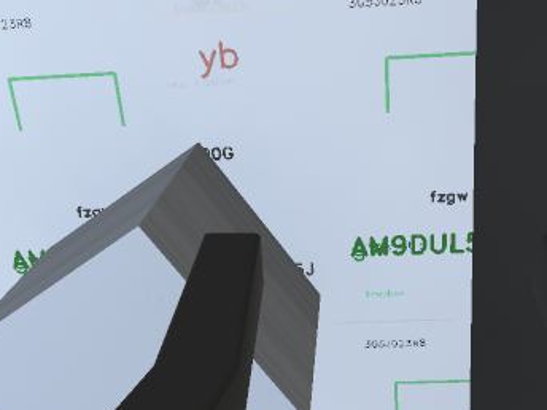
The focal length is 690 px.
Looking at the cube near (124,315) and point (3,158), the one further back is point (3,158).
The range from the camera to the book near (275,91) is 17 cm.
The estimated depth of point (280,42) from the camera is 16 cm.
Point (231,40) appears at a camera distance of 16 cm.
